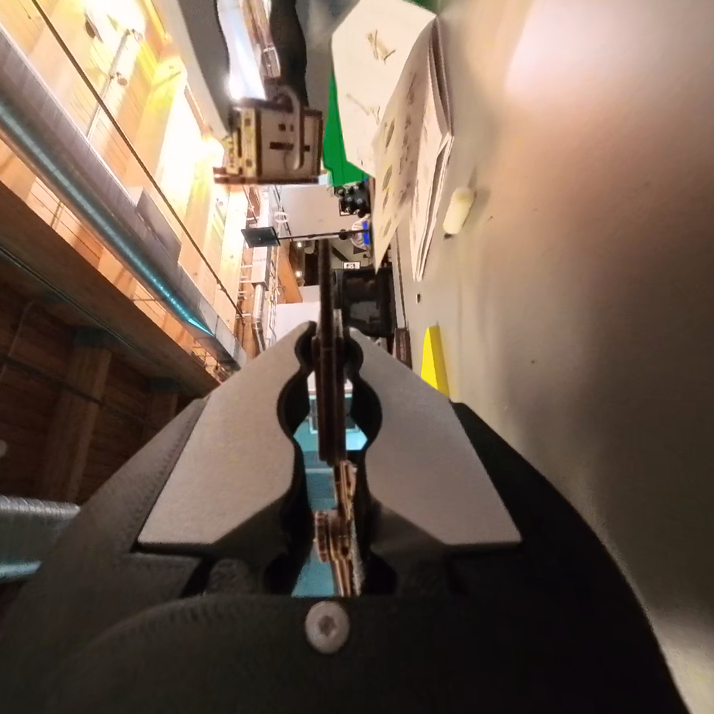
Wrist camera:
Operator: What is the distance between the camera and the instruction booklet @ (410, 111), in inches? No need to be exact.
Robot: Seen from the camera, the instruction booklet @ (410, 111) lies at a depth of 11 inches.
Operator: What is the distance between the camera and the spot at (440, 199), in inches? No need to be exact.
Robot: Seen from the camera, the spot at (440, 199) lies at a depth of 11 inches.
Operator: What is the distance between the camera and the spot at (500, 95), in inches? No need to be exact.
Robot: Seen from the camera, the spot at (500, 95) lies at a depth of 6 inches.
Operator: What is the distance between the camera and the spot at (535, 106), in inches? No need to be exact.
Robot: Seen from the camera, the spot at (535, 106) lies at a depth of 5 inches.
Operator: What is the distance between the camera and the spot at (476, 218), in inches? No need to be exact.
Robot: Seen from the camera, the spot at (476, 218) lies at a depth of 8 inches.
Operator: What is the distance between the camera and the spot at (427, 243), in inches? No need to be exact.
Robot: Seen from the camera, the spot at (427, 243) lies at a depth of 13 inches.
